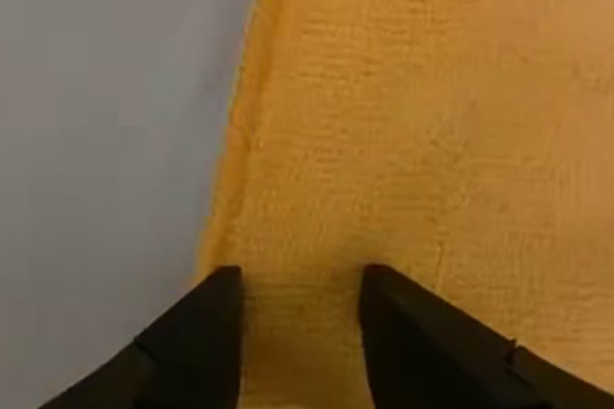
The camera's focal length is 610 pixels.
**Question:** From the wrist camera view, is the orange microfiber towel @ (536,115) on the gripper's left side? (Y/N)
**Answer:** N

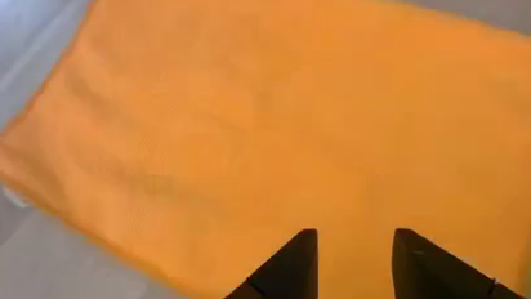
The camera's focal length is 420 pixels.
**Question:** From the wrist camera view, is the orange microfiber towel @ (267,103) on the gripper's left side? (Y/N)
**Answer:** Y

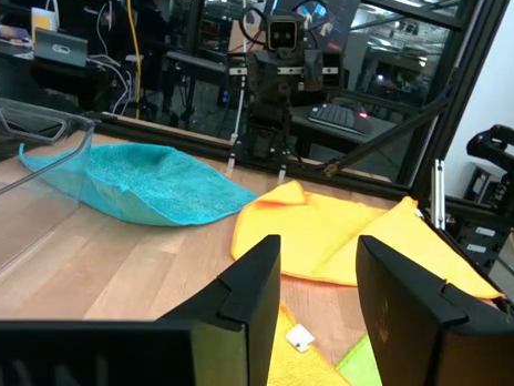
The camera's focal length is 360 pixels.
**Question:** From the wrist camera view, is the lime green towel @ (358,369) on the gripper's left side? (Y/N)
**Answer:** N

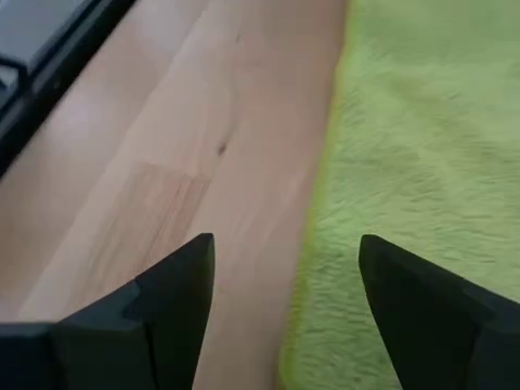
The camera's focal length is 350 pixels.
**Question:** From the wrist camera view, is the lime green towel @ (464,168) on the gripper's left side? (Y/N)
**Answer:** N

